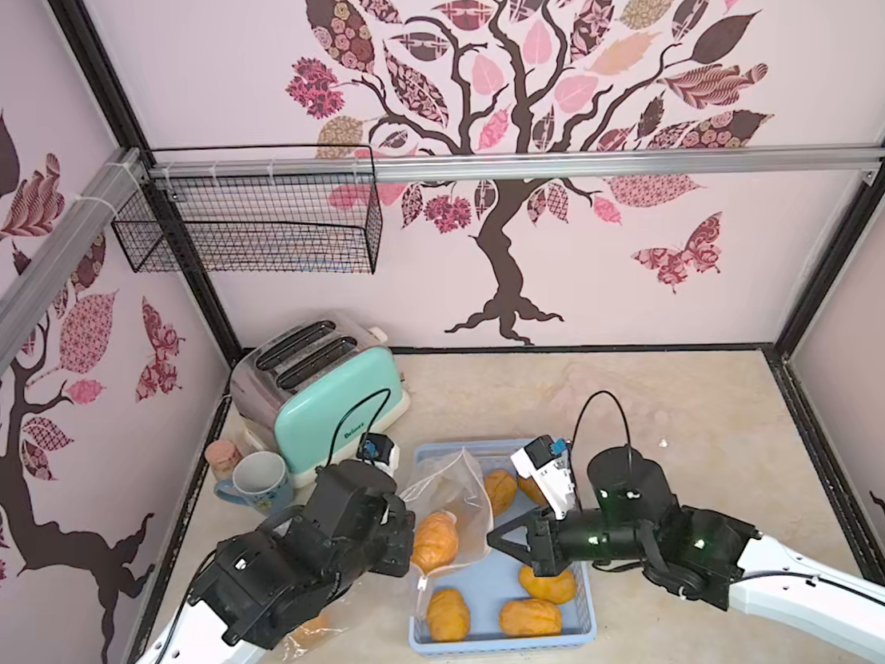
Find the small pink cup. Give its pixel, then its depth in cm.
(223, 454), 93.3 cm
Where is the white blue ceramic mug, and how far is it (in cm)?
(259, 474), 94.4 cm
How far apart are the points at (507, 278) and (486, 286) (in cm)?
4.5
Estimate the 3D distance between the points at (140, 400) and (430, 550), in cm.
58.3
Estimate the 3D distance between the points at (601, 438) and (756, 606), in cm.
59.5
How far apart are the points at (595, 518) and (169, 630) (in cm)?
40.2
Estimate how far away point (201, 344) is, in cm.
116.7
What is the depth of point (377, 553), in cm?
59.2
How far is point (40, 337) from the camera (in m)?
0.73
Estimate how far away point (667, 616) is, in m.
0.88
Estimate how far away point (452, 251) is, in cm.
109.4
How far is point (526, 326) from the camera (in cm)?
123.7
